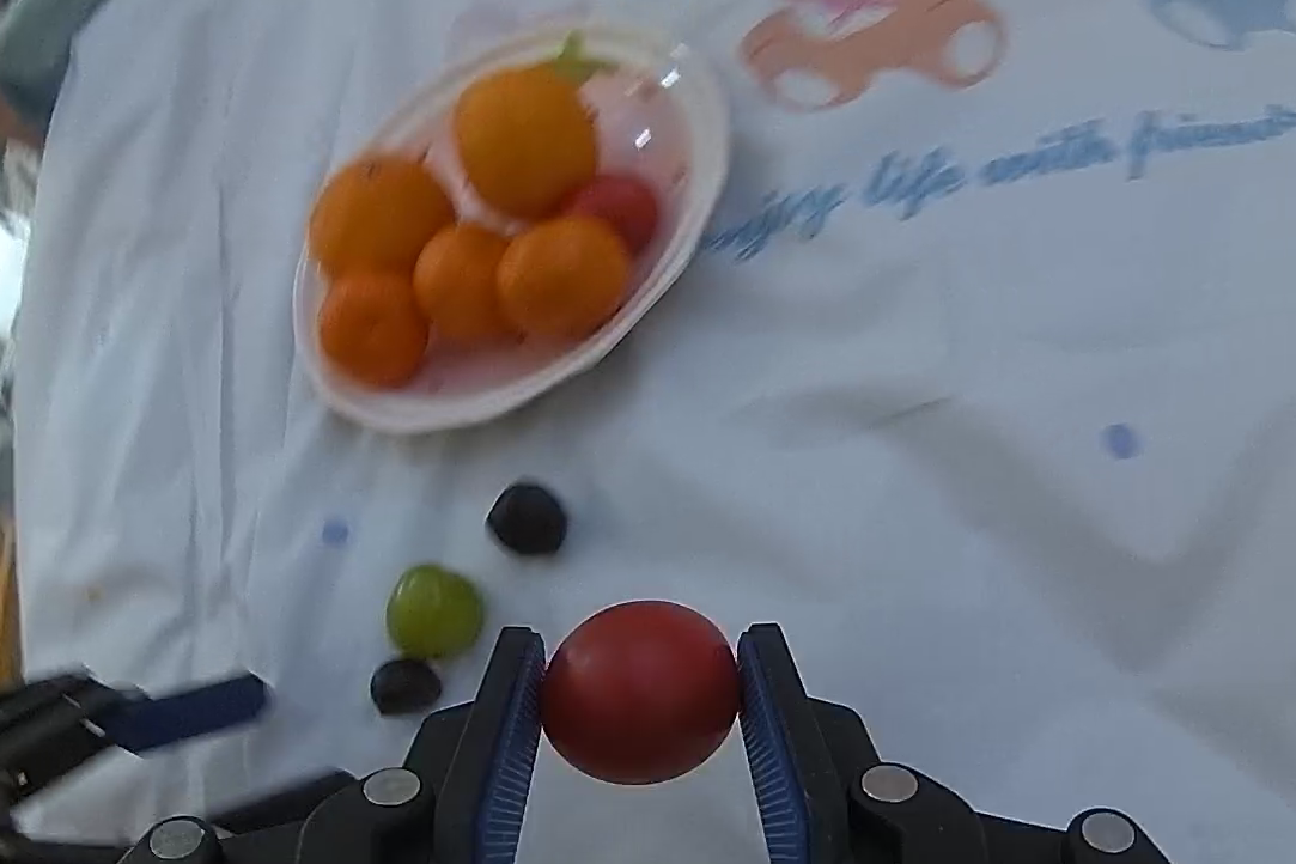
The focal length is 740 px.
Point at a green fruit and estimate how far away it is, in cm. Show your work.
Position in the image: (433, 618)
Edge pixels: (434, 565), (434, 657)
Apparent size = 657 - 565 = 92 px
Actual size ≈ 3.0 cm
Distance = focal length · actual size / apparent size = 740 · 3.0 / 92 = 24.1 cm
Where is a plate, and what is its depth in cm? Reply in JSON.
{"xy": [659, 110], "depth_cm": 26.9}
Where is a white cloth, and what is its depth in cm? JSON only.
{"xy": [1185, 467], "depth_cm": 15.8}
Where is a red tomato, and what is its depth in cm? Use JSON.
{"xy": [640, 688], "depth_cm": 10.8}
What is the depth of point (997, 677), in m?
0.17
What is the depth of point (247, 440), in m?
0.30
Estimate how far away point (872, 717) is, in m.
0.17
